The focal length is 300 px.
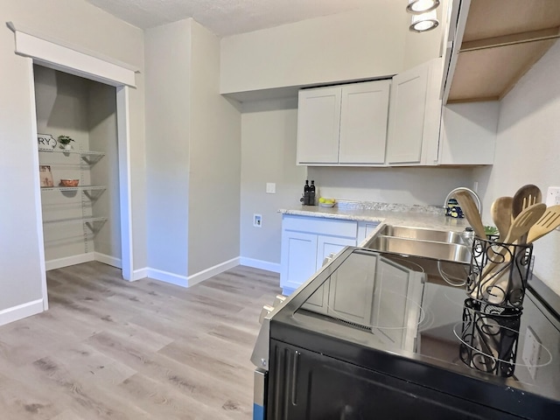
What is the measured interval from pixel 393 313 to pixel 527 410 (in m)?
0.30

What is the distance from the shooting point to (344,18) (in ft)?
8.86

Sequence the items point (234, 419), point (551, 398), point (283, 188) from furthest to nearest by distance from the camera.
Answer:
point (283, 188) > point (234, 419) > point (551, 398)

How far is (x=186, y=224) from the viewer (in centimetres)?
310

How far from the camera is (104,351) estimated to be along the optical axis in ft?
6.70

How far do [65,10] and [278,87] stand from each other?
1.91m

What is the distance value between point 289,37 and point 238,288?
259 centimetres

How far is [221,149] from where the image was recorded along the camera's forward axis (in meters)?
3.45

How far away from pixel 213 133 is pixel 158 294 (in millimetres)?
1768

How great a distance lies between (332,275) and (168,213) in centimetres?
261

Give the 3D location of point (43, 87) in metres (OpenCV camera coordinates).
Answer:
(-2.64, -1.37, 3.36)

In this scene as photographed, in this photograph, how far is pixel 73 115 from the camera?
3.69m

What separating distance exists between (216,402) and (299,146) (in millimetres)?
2259

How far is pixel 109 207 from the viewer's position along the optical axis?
150 inches

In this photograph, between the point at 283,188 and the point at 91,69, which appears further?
the point at 283,188

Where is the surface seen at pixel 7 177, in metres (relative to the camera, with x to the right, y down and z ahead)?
(-2.05, -0.25, 2.27)

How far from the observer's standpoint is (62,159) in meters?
3.60

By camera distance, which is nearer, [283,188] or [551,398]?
[551,398]

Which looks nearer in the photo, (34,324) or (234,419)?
(234,419)

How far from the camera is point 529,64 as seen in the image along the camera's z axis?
1.21 meters

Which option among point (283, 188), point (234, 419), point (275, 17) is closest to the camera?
point (234, 419)

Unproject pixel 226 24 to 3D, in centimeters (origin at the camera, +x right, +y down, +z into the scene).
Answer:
(-53, -182, 296)

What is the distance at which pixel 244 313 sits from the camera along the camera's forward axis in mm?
2641
